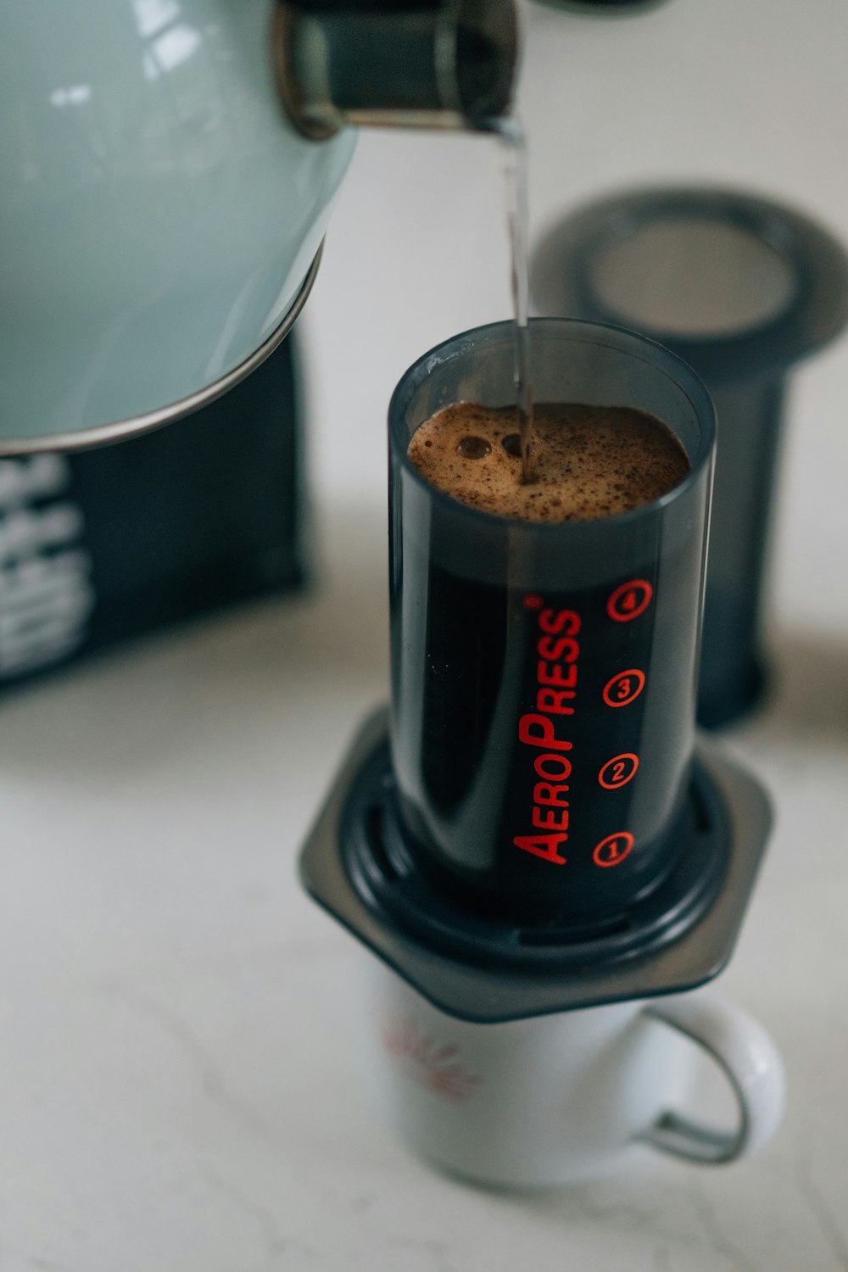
Operator: To pick up the translucent plastic cylinder at column 537, row 615, how wide is it across?
Robot: 64 millimetres
Operator: what length is the white enamel mug
Robot: 108 millimetres
Operator: Can you tell me which is farther away, the mug handle or the translucent plastic cylinder at column 537, row 615?
Robot: The mug handle
Operator: Between the white enamel mug and the coffee crema foam, which is further from where the shot was taken?
Robot: The white enamel mug
Operator: which is larger the coffee crema foam or the translucent plastic cylinder at column 537, row 615
Robot: The translucent plastic cylinder
